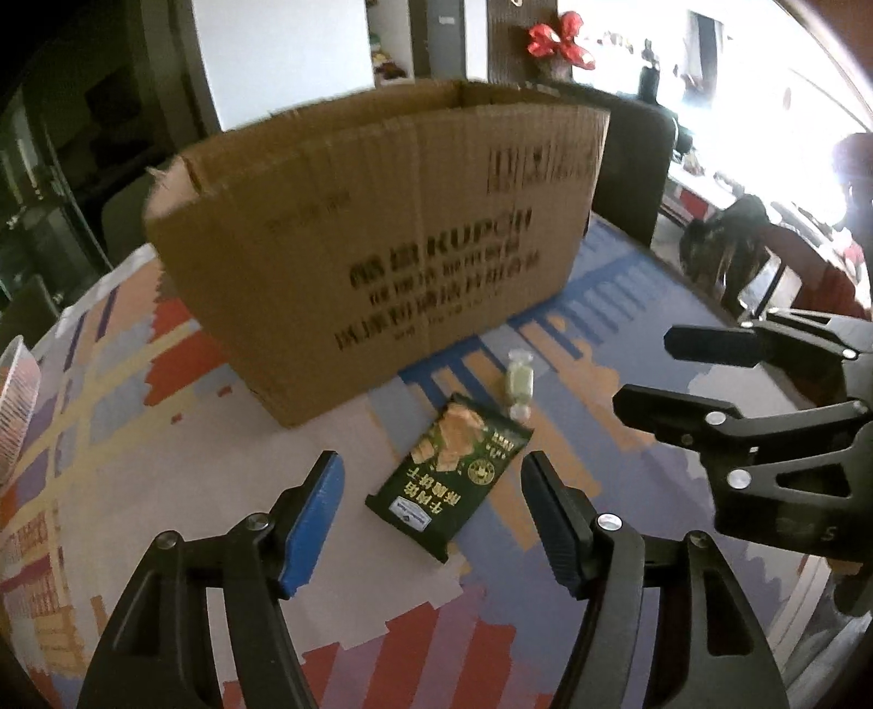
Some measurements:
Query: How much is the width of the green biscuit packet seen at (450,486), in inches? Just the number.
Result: 1.8
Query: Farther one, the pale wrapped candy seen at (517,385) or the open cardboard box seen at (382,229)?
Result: pale wrapped candy
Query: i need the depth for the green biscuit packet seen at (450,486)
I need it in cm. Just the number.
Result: 16.2
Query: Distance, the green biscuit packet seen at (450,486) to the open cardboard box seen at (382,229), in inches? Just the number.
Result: 4.9
